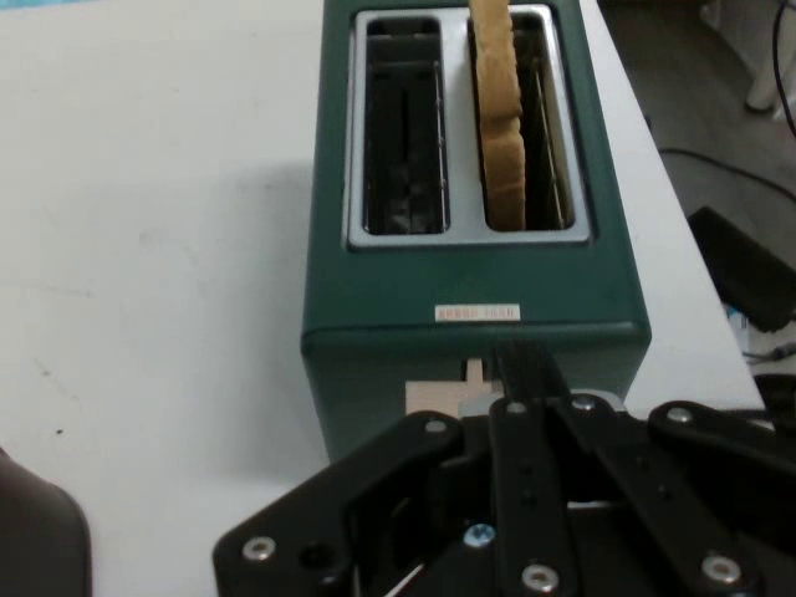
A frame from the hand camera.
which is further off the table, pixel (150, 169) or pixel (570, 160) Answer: Pixel (570, 160) is higher.
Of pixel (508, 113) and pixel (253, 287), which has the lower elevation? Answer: Pixel (253, 287) is lower.
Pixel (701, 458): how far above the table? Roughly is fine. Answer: It's 260 mm up.
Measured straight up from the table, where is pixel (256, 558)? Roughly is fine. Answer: It's 287 mm up.
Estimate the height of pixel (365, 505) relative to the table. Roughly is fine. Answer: Its height is 272 mm.
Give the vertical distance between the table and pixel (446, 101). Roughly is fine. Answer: Its height is 160 mm.
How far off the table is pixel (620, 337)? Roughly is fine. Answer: It's 160 mm up.
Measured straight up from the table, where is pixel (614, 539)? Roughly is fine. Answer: Its height is 281 mm.
